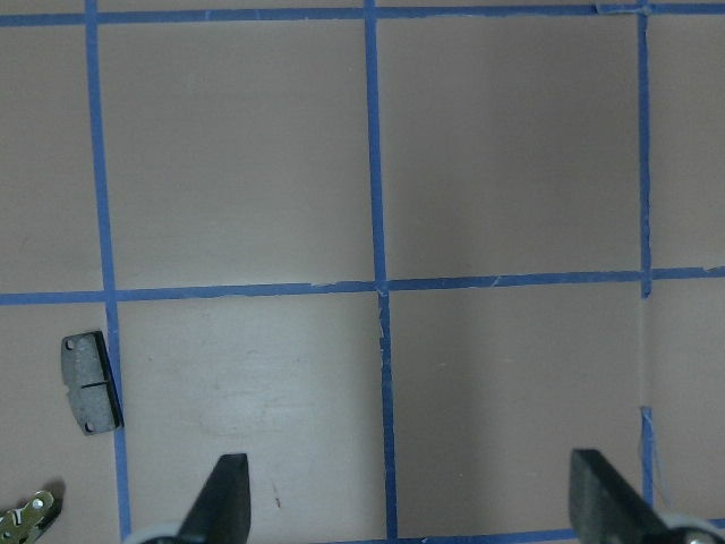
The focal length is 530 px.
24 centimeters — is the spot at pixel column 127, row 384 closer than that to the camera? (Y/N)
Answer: N
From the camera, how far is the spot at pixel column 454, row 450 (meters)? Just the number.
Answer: 0.484
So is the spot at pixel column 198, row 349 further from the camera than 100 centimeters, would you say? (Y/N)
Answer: N
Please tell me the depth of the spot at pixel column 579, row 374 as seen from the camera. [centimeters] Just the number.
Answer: 48.4
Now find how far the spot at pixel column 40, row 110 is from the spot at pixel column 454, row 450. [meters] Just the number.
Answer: 0.476
